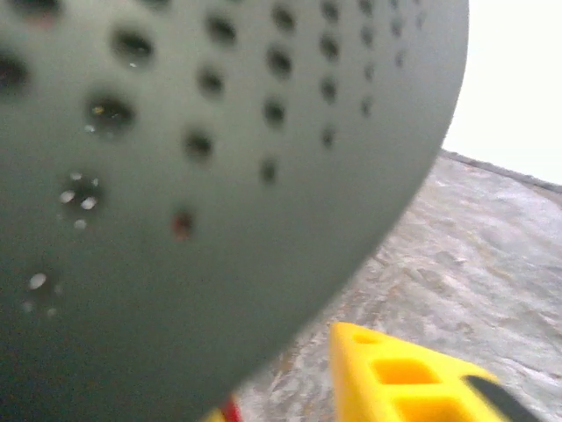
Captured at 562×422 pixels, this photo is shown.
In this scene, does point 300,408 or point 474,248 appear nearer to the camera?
point 300,408

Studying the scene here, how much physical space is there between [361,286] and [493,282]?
0.154 m

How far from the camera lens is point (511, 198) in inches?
18.33

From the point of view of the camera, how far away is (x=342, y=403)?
82 mm

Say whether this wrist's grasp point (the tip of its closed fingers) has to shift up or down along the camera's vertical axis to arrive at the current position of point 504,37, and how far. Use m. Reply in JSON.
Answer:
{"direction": "up", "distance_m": 0.241}

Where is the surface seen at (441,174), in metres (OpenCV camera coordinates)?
(0.221, -0.051, 0.474)

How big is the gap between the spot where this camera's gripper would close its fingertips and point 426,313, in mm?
284

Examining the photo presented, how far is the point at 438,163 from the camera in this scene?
49.0cm

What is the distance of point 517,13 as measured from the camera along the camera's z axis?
15.03 inches

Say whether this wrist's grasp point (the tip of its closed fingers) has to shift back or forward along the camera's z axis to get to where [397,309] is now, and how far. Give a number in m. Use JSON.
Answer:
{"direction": "forward", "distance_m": 0.237}

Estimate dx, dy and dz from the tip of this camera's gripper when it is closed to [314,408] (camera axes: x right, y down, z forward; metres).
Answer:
(0.024, 0.117, 0.171)

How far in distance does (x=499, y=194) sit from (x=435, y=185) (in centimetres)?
9.4

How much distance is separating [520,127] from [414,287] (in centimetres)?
29.9

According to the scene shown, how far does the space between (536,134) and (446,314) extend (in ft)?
1.022

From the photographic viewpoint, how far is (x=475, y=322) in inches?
13.16

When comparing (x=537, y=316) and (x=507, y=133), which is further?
(x=507, y=133)

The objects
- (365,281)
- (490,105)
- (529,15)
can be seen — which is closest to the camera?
(365,281)

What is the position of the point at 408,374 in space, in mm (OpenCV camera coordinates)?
(27, 35, 72)

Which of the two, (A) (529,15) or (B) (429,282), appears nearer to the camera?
(B) (429,282)

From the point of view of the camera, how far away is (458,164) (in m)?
0.495

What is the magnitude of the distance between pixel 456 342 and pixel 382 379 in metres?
0.297

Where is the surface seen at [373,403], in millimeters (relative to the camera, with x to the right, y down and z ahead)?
(15, 32, 57)

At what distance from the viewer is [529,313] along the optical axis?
1.148ft

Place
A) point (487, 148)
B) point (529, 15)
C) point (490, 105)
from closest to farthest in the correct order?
point (529, 15) < point (490, 105) < point (487, 148)

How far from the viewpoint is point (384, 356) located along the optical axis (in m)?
0.072

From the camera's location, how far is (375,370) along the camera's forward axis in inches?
2.71

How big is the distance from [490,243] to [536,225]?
0.088 m
